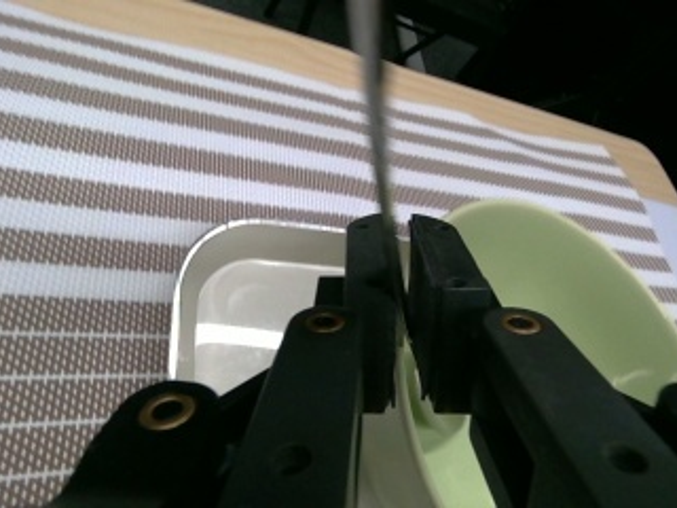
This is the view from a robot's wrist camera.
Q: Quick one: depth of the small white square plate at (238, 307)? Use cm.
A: About 16.4 centimetres from the camera.
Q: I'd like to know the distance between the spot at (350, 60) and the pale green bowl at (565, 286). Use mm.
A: Straight line: 208 millimetres.
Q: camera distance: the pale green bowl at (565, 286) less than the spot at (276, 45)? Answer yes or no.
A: yes
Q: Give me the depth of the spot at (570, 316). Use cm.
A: The depth is 16.9 centimetres.
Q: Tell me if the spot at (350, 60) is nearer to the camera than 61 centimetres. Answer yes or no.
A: yes
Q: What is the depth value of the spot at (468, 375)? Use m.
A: The depth is 0.082 metres.
